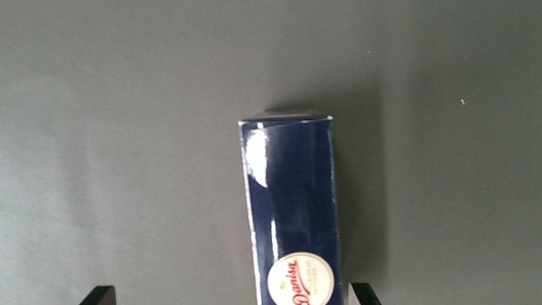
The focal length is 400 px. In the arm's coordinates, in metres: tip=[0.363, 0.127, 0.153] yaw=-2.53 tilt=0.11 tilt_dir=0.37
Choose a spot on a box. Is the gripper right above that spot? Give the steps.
Box: at (297, 244)
Spot straight below the gripper: (262, 197)
Gap right in the picture: about 0.027 m
Gap up in the picture: about 0.009 m (measured in the arm's xy plane; from this camera angle, the point appears below the landing spot)
Picture right, in the arm's axes = (cos(yaw), sin(yaw)) = (cos(-2.53), sin(-2.53)) = (-0.819, -0.574)
Picture up, in the arm's axes = (-sin(yaw), cos(yaw)) = (0.574, -0.819)
Move = gap right * picture right + gap up * picture up = 0.027 * (-0.819, -0.574) + 0.009 * (0.574, -0.819) = (-0.017, -0.023) m
New position = tip + move = (0.363, 0.127) + (-0.017, -0.023) = (0.346, 0.104) m
Length of the move = sqrt((-0.017)^2 + (-0.023)^2) = 0.029 m
Lined up (within 0.02 m)? 0.029 >= 0.02, so no
